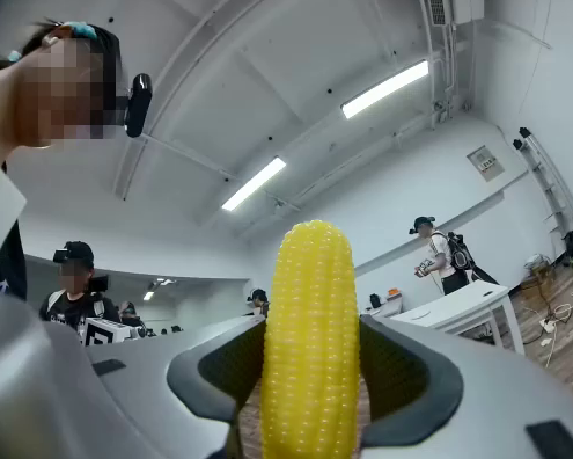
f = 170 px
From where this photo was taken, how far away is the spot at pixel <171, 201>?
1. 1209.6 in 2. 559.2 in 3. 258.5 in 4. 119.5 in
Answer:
4. 119.5 in
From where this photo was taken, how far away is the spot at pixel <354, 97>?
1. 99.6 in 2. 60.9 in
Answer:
2. 60.9 in
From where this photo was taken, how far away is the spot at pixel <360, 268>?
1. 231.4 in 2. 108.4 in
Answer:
2. 108.4 in
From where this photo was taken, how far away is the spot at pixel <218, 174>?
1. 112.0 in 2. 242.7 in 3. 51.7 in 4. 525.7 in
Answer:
1. 112.0 in
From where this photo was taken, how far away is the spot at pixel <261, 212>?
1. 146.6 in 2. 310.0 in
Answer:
1. 146.6 in
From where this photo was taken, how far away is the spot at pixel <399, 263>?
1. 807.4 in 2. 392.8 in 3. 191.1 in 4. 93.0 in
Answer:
4. 93.0 in
